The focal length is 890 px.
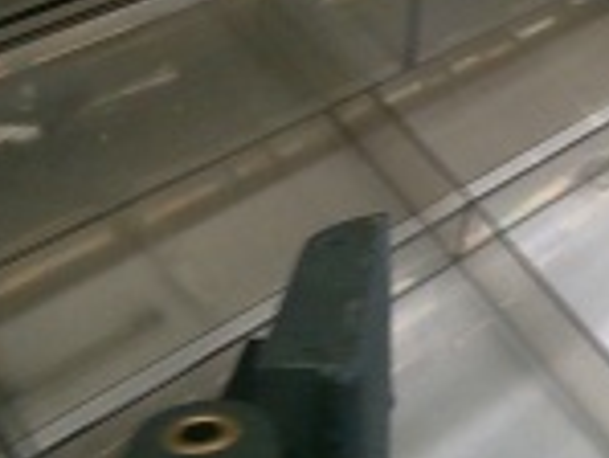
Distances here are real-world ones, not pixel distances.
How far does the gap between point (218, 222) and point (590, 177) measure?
0.070 meters

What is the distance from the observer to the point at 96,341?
0.148 metres

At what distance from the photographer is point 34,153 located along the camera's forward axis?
102 millimetres

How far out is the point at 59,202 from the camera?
0.362 feet

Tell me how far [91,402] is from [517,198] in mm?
81

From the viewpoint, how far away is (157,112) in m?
0.108

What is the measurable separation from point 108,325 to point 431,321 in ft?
0.172

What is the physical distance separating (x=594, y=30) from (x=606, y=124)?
26 millimetres

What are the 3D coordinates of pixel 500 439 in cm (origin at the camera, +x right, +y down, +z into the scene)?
(3.1, 3.3, 13.6)

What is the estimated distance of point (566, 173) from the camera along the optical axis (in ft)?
0.542

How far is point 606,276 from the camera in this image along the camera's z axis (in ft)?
0.500

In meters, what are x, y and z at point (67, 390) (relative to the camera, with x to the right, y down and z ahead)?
(-0.036, 0.025, 0.143)

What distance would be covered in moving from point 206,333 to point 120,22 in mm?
66

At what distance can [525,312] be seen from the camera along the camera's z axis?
0.488 feet

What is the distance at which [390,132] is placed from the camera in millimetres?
171

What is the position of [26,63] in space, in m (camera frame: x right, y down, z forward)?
(-0.027, -0.016, 0.093)

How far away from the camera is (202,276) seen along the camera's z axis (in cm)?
15.4

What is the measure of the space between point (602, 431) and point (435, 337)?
3.1 centimetres
